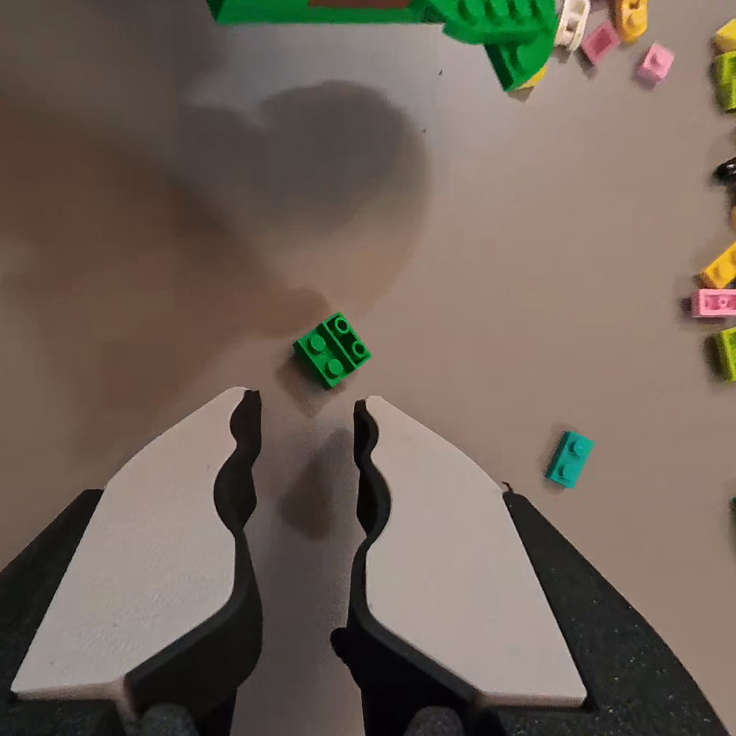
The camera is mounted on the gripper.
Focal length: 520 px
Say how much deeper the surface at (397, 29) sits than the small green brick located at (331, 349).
Depth difference is 25 mm.
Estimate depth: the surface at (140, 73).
Roughly 151 mm from the viewpoint.
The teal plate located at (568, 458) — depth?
Close to 163 mm.
